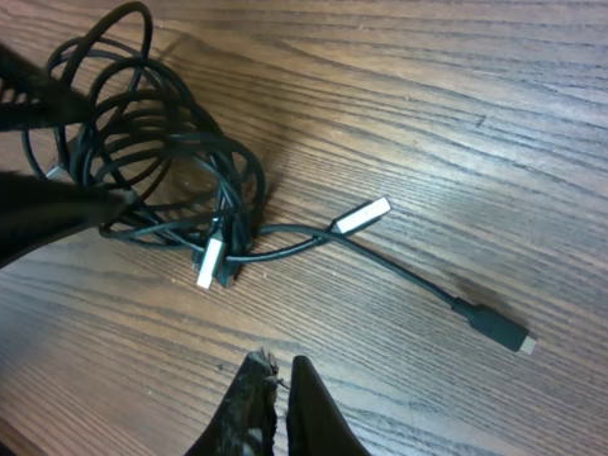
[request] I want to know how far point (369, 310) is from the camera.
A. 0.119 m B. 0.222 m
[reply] B
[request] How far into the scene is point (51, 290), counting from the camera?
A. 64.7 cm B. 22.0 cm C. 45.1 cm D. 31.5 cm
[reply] D
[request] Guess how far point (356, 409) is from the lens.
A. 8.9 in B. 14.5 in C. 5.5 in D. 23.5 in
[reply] A
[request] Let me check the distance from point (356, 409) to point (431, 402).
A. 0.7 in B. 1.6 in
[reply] B
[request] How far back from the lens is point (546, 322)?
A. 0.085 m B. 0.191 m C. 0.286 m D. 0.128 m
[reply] B
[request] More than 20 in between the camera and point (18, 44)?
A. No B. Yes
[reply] A
